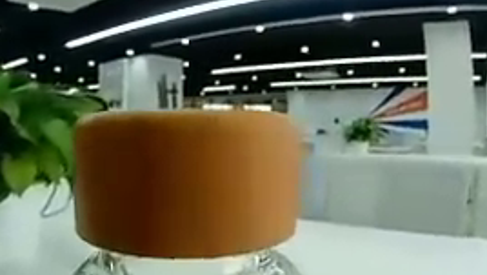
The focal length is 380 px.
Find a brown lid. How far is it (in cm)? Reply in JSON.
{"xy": [171, 184], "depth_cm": 7.3}
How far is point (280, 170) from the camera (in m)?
0.080
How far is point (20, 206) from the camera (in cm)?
54.4
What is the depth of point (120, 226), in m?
0.076
